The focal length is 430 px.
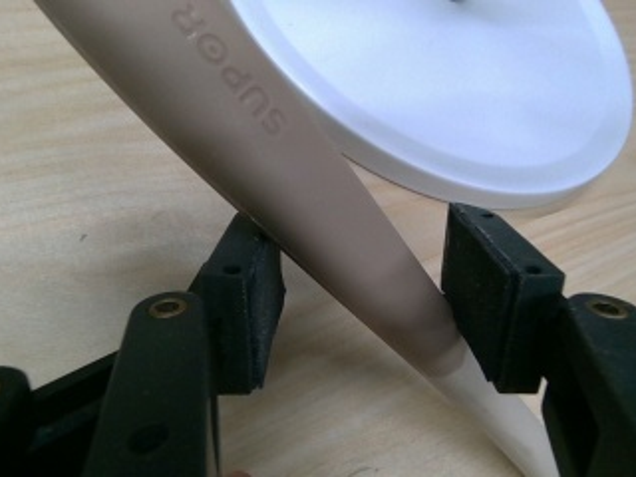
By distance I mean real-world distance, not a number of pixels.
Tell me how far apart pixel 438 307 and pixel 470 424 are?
2.18 inches

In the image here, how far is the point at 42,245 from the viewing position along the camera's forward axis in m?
0.108

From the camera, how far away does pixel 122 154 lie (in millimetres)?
123

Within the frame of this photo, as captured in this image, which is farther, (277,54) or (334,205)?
(277,54)

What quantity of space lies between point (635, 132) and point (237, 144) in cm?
23.4

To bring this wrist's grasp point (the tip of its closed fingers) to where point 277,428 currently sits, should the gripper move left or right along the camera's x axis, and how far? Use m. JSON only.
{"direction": "left", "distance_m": 0.025}

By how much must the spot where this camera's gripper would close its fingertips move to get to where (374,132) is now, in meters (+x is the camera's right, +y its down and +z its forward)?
(0.004, -0.041, 0.029)

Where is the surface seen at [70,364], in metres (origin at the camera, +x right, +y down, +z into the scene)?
(-0.056, 0.029, 0.100)

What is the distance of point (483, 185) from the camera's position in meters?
0.148

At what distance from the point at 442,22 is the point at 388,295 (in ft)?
0.468

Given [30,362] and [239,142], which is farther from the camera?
[30,362]

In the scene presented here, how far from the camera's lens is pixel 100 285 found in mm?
108

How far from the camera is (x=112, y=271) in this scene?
4.34 inches

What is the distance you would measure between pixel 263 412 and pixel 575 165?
0.151 m

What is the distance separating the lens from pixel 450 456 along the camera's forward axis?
0.390ft

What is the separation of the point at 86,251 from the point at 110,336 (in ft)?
0.075

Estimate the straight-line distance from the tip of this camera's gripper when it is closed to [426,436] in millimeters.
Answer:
52

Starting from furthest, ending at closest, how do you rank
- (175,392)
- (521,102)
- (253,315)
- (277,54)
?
(521,102), (277,54), (253,315), (175,392)

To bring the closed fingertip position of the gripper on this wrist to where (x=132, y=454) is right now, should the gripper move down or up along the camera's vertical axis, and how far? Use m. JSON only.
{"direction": "down", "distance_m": 0.017}

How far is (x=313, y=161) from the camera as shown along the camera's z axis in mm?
68

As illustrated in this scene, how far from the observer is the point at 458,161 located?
14.9cm

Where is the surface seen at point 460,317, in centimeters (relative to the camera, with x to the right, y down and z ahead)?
(3.2, 1.8, 9.6)

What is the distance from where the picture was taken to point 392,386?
12.1 cm

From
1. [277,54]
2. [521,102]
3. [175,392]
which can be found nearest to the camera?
[175,392]

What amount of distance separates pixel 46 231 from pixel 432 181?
11.4cm

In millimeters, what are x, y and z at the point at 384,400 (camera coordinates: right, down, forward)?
(19, 45, 119)

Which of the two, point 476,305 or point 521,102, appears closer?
point 476,305
